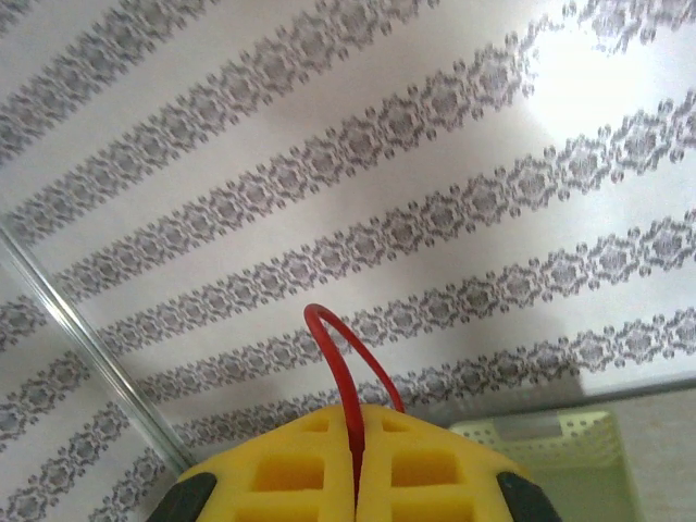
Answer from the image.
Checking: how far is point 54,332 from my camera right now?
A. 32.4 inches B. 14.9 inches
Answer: A.
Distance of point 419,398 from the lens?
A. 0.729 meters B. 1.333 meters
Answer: A.
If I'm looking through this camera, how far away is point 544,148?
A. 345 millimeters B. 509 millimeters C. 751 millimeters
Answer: B.
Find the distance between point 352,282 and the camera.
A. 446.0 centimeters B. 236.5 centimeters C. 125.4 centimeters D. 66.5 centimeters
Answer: D.
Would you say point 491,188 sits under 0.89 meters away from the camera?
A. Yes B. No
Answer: A.
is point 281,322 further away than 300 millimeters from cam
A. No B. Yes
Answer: B.
